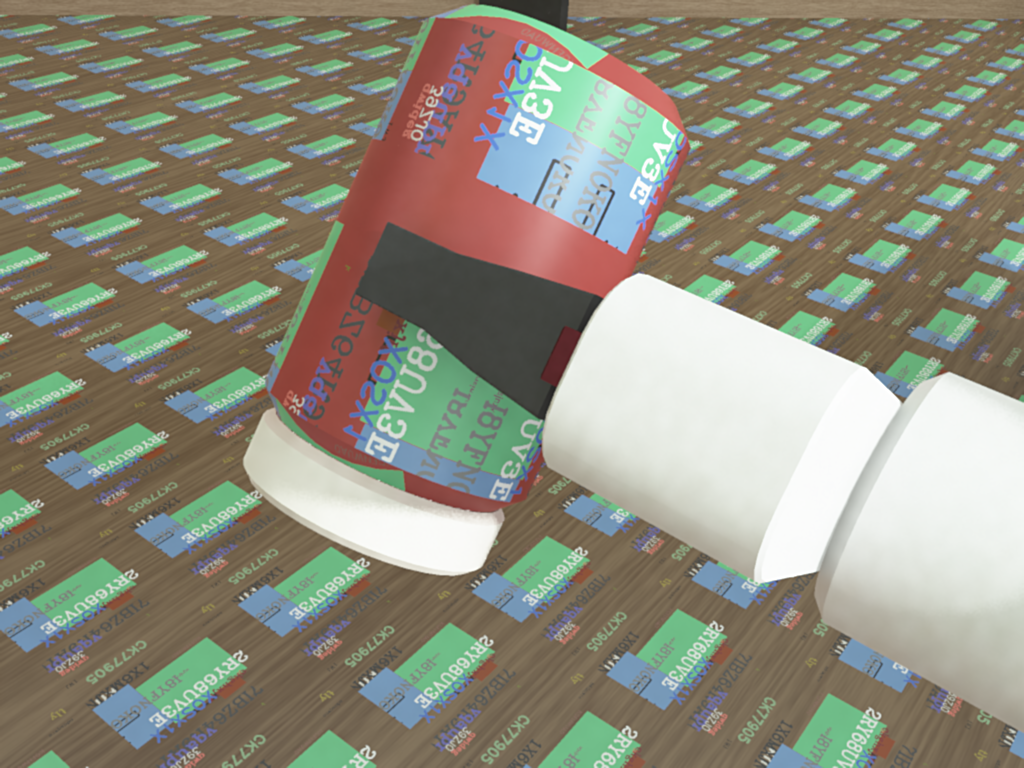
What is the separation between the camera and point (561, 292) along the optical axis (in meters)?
0.163

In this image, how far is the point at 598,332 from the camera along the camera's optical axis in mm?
146

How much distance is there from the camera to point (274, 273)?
1.772 metres

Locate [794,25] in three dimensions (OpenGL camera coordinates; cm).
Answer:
(87.2, 110.6, -324.1)

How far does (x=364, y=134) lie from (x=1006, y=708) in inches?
88.87

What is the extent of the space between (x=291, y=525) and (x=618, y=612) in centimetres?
40.5

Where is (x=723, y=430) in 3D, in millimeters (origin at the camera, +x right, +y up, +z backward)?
(27, -6, -136)

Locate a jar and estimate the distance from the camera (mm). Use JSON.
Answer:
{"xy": [489, 184], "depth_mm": 201}

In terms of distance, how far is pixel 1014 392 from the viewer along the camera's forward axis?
1.605m

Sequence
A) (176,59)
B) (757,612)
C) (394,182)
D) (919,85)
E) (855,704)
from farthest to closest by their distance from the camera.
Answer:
(919,85) → (176,59) → (757,612) → (855,704) → (394,182)

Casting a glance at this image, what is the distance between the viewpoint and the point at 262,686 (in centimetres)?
106.9

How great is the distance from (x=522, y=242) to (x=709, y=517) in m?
0.083

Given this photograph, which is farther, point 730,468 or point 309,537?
point 309,537

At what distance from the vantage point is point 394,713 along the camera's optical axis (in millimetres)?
1052

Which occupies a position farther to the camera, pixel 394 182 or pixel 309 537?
pixel 309 537

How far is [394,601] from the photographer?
1176 millimetres

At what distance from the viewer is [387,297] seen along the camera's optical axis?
0.639ft

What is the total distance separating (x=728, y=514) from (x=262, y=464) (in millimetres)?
116
